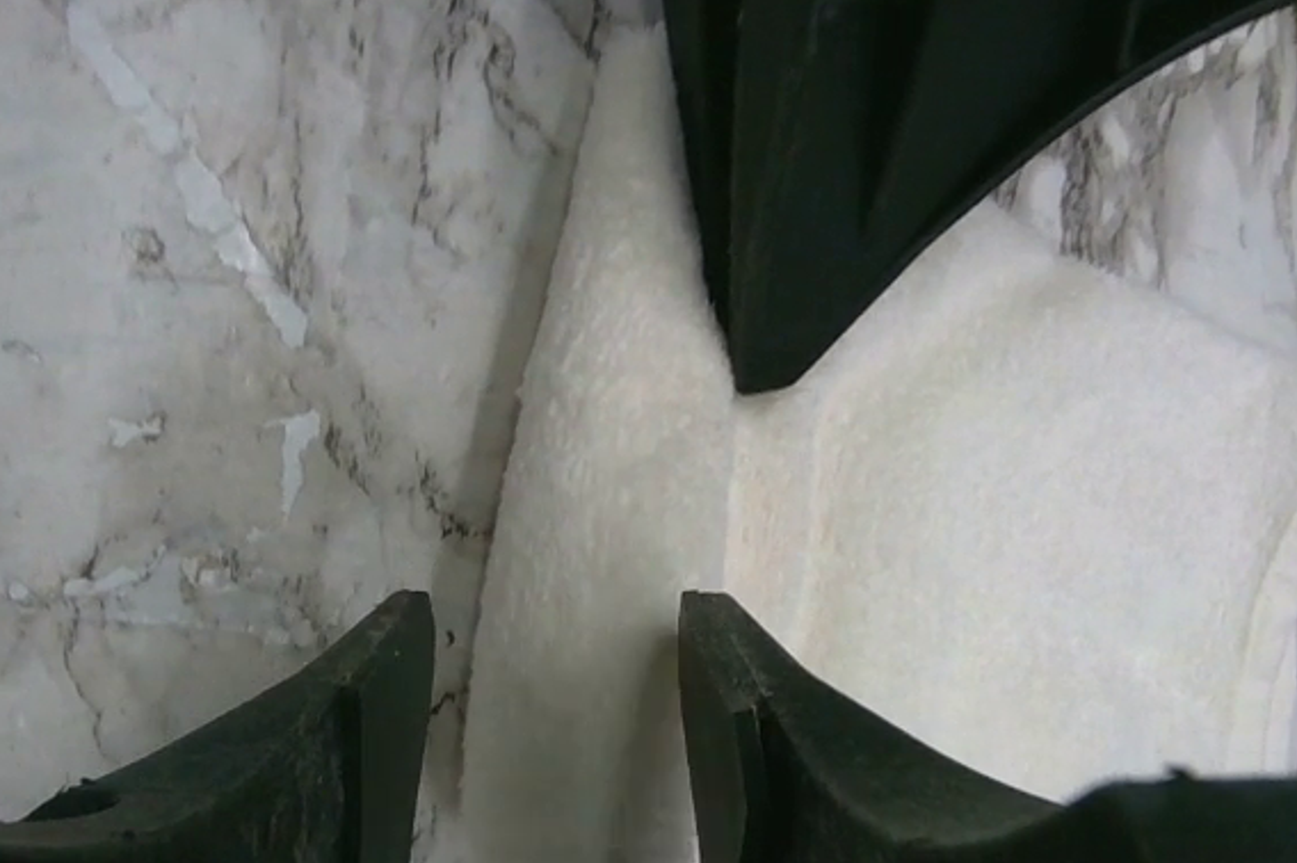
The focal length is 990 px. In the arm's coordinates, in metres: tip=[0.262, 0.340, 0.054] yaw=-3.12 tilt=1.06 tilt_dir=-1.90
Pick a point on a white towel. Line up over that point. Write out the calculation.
White towel: at (1021, 519)
Going straight down, the gripper lands at: (487, 603)
Error right in the picture: about 0.138 m
Error up in the picture: about 0.016 m
Picture right, in the arm's axes = (cos(yaw), sin(yaw)) = (cos(-3.12), sin(-3.12)) = (-1.000, -0.022)
Picture up, in the arm's axes = (-sin(yaw), cos(yaw)) = (0.022, -1.000)
Move = error right * picture right + error up * picture up = 0.138 * (-1.000, -0.022) + 0.016 * (0.022, -1.000) = (-0.138, -0.019) m
Target = tip + move = (0.262, 0.340) + (-0.138, -0.019) = (0.124, 0.321) m
Distance to move = sqrt((-0.138)^2 + (-0.019)^2) = 0.139 m
Lined up to begin with (within 0.02 m)? 0.139 >= 0.02, so no
